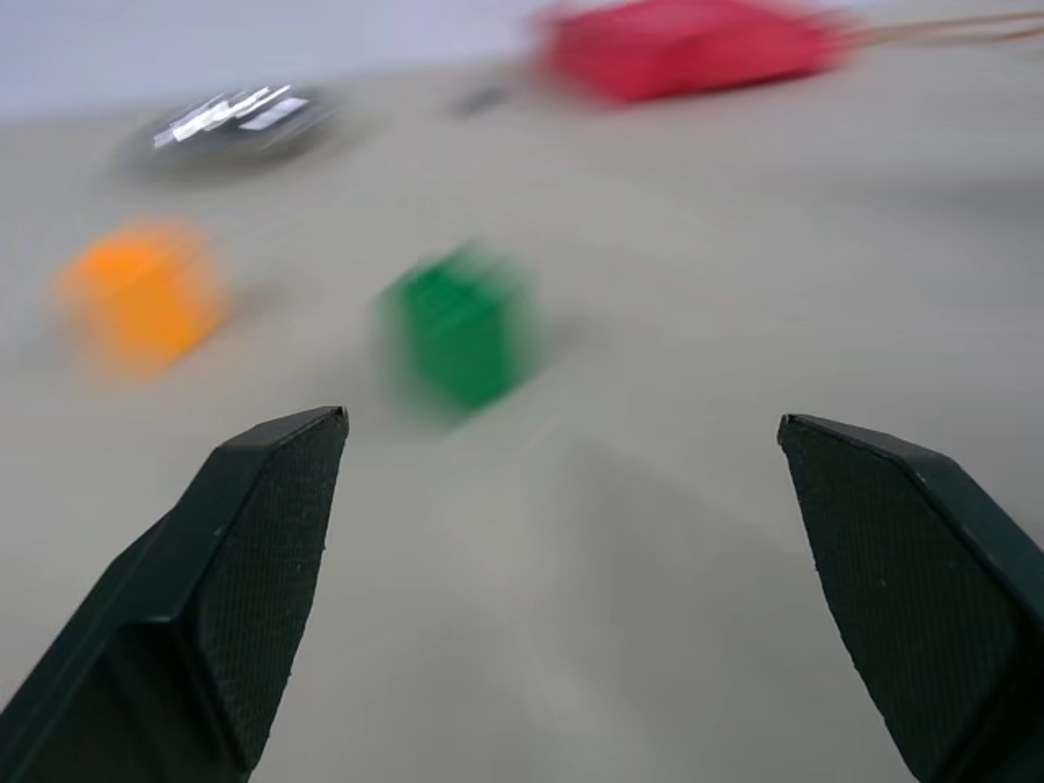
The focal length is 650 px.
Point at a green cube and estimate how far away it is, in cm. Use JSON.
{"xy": [459, 325], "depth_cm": 18.8}
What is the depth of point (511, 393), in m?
0.194
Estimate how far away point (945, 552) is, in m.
0.067
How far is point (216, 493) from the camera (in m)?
0.068
